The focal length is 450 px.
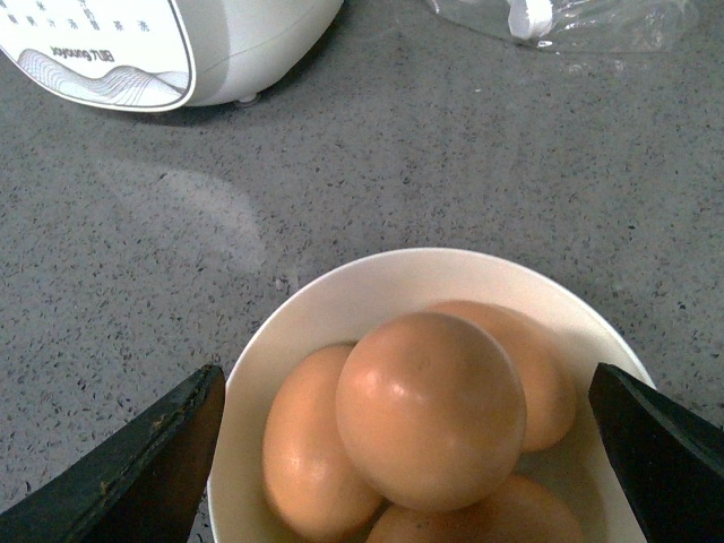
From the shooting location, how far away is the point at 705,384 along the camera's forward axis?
6.24 inches

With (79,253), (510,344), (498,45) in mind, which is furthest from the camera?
(498,45)

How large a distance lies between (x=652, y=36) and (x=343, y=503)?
12.91 inches

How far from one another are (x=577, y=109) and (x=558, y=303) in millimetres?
176

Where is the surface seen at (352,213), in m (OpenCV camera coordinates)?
(-0.005, -0.032, 0.227)

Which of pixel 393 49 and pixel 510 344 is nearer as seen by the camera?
pixel 510 344

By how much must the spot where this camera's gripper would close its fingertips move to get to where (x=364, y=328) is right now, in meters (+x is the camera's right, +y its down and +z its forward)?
(-0.007, -0.005, 0.053)

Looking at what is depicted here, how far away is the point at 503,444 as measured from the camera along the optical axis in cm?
8.9

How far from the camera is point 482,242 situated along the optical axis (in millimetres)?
206

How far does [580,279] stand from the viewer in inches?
7.43

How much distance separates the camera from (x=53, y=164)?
0.942 ft

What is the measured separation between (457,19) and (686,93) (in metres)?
0.16

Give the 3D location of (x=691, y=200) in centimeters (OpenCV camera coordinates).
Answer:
(15.3, -3.6, 20.8)

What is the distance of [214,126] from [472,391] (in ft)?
0.86

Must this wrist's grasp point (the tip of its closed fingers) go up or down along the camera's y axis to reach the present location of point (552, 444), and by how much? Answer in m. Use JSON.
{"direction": "down", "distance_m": 0.024}

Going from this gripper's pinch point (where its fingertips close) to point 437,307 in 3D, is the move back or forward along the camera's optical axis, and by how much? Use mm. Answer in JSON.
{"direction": "forward", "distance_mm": 42}

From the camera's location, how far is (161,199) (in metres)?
0.25

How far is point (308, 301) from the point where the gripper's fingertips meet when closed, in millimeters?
54

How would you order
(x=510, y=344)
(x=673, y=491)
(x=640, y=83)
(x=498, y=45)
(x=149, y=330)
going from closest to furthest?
(x=673, y=491) < (x=510, y=344) < (x=149, y=330) < (x=640, y=83) < (x=498, y=45)

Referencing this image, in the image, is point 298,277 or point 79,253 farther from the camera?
point 79,253

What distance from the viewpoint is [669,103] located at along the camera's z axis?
0.25 metres

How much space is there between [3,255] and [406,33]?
297 millimetres

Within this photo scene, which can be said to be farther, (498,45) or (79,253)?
(498,45)

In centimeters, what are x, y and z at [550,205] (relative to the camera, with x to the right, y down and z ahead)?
(9.0, -3.5, 21.6)

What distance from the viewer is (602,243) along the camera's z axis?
199 millimetres

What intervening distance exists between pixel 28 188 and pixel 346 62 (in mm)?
221

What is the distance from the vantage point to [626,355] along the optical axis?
118 mm
